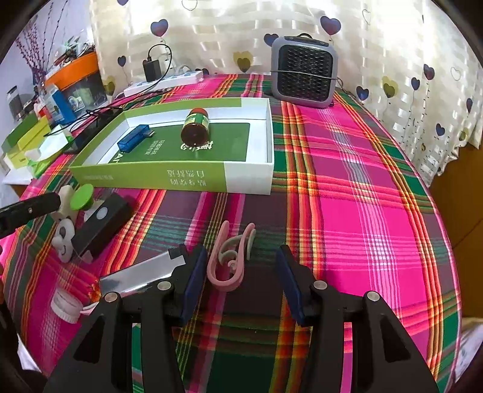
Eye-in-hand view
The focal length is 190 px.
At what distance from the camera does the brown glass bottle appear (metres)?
0.192

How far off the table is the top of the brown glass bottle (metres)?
0.034

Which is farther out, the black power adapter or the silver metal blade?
black power adapter

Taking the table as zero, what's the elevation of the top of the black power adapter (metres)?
0.092

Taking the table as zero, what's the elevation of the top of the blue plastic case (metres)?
0.018

